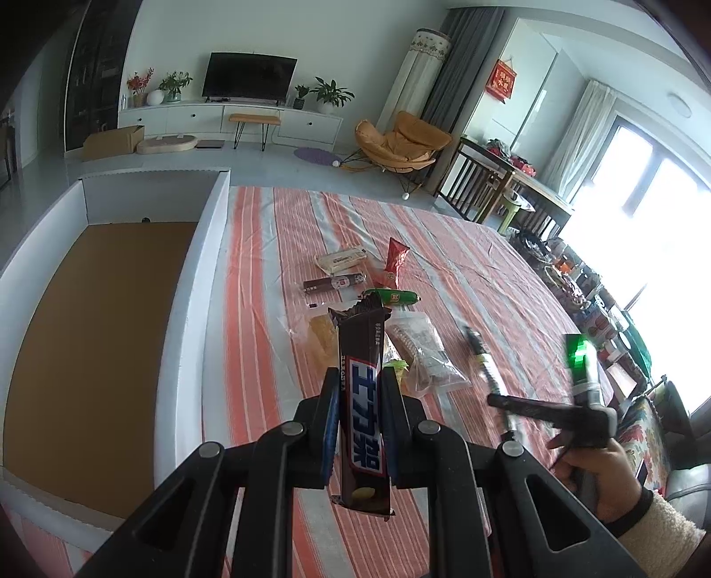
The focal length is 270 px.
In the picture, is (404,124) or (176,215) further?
(404,124)

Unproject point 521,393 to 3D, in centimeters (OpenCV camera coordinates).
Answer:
(27.3, 14.8, 39.0)

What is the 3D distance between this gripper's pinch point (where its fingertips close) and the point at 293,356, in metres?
0.199

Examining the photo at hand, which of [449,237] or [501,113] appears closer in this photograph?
[449,237]

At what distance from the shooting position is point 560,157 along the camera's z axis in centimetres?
233.4

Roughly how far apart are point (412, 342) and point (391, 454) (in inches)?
11.34

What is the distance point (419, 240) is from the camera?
2.039ft

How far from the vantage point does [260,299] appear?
0.352 m

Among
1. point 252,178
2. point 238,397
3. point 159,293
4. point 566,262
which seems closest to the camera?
point 238,397

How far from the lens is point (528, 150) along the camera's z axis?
2492mm

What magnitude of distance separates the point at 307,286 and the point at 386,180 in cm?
232.4

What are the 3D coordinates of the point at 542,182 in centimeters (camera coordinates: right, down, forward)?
(235.8, -159.4, 269.4)

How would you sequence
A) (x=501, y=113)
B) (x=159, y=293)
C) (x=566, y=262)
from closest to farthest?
(x=159, y=293), (x=566, y=262), (x=501, y=113)

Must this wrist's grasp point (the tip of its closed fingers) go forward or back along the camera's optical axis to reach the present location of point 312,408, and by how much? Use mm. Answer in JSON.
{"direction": "back", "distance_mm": 38}

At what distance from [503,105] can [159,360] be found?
125.68 inches

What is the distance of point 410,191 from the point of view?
7.803 ft

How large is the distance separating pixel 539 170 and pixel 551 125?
27.14 inches

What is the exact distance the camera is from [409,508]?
0.226 meters

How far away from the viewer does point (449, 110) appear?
211.8 cm

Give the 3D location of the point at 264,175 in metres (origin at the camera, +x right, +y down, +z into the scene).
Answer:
(-0.703, -0.965, 1.776)

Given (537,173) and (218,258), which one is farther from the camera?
(537,173)

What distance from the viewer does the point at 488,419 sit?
13.15 inches

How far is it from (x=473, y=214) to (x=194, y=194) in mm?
2306

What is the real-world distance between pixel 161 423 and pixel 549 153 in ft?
13.681

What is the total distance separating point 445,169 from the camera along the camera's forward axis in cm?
238.8

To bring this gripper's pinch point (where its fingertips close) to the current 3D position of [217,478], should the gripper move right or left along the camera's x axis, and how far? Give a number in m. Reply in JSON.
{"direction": "left", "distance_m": 0.038}

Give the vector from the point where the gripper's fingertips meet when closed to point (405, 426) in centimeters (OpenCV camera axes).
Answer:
(1.5, 0.3, -5.1)
